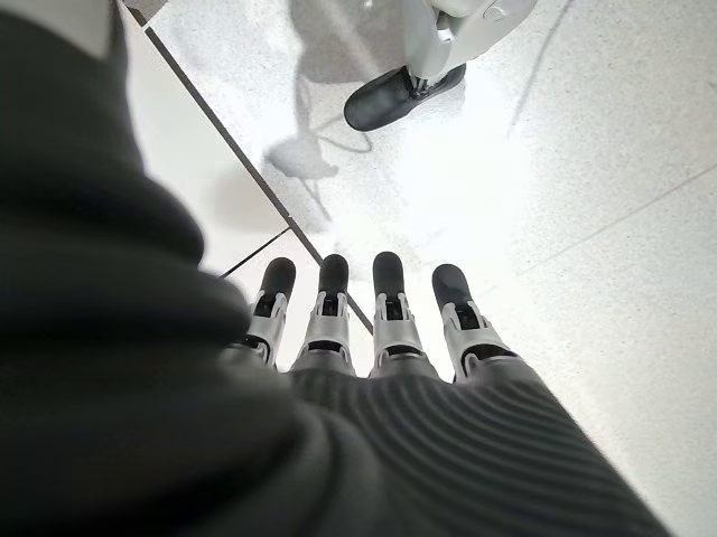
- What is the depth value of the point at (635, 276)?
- 50.5 centimetres
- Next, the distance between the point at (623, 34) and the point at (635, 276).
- 33.9 centimetres
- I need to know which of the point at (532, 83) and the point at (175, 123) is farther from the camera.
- The point at (532, 83)
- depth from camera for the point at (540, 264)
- 51.9 centimetres
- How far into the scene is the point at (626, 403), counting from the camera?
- 55.1 centimetres
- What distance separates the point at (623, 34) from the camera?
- 42.0 centimetres
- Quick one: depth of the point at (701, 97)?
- 42.4 centimetres
